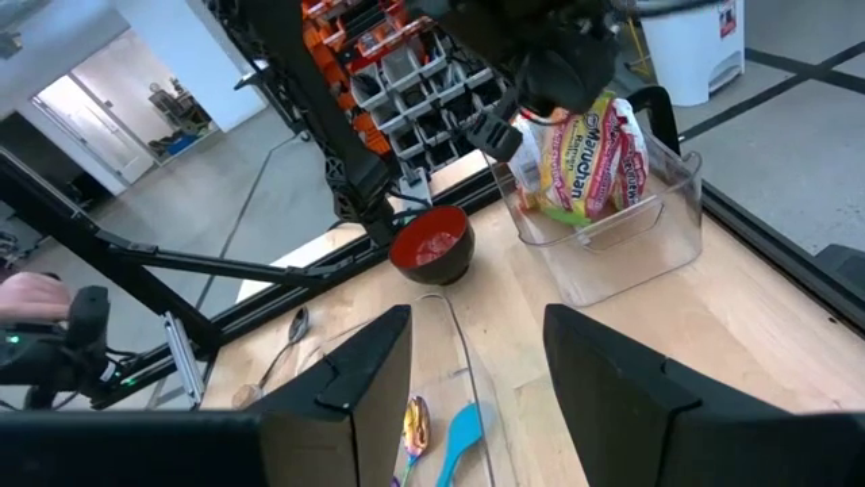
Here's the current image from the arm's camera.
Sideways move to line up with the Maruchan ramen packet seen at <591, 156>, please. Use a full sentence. The TCP must translate sideways to align with the Maruchan ramen packet seen at <591, 156>, by 0.155m right.
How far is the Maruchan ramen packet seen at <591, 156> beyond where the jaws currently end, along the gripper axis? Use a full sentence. Projected onto the approach axis, the distance from the fingertips to the Maruchan ramen packet seen at <591, 156> comes to 0.372m.
